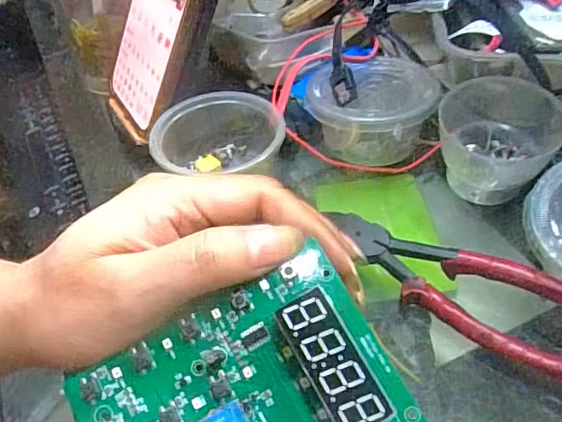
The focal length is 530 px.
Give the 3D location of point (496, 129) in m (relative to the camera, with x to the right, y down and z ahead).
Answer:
(0.128, -0.048, 0.315)

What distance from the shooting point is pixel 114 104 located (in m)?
0.375

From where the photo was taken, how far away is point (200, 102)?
33.6 centimetres

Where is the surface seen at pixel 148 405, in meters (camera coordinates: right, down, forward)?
(-0.050, 0.074, 0.201)

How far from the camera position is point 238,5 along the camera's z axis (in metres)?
0.363

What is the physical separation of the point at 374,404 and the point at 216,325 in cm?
6.6

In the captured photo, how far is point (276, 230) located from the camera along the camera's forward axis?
21.0 cm

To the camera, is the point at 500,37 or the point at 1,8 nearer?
the point at 500,37

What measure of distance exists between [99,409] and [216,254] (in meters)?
0.076

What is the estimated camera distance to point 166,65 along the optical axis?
1.056 feet

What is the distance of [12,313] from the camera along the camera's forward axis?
0.710 feet

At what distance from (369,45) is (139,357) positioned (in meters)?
0.254

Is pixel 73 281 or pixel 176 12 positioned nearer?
pixel 73 281

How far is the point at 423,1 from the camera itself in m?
0.349

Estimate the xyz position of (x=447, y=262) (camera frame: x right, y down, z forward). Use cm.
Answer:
(8.3, 2.6, 26.4)

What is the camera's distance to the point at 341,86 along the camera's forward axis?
0.317 m

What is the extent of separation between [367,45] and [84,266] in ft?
0.814

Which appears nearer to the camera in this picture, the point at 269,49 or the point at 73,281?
the point at 73,281

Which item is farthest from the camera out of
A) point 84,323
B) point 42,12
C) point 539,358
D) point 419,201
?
point 42,12

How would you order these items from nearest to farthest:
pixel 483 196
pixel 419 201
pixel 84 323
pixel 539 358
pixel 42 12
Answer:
pixel 84 323 < pixel 539 358 < pixel 483 196 < pixel 419 201 < pixel 42 12

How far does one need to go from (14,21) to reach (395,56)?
1.435 feet

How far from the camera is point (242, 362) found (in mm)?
203

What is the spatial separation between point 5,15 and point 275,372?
1.787ft
